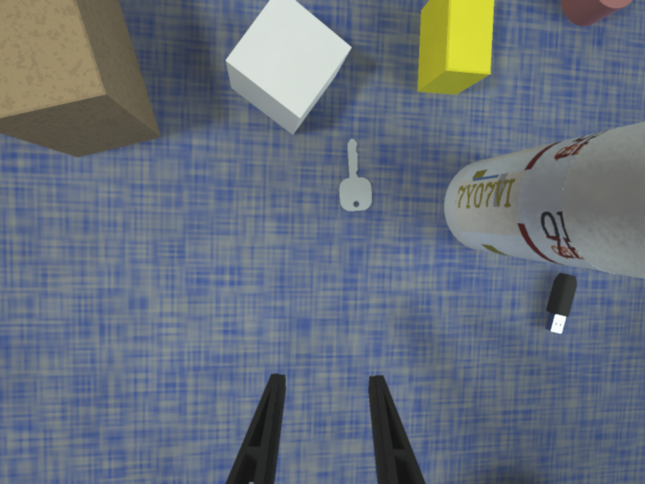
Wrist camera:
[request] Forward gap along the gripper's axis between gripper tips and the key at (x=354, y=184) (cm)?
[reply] About 15 centimeters
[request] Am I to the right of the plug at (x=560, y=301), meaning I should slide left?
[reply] No
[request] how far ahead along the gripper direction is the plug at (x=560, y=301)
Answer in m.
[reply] About 0.14 meters
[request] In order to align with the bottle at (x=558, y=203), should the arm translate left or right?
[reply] Right
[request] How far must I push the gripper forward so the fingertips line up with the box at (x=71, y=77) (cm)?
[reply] About 7 centimeters
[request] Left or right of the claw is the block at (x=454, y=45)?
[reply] Right
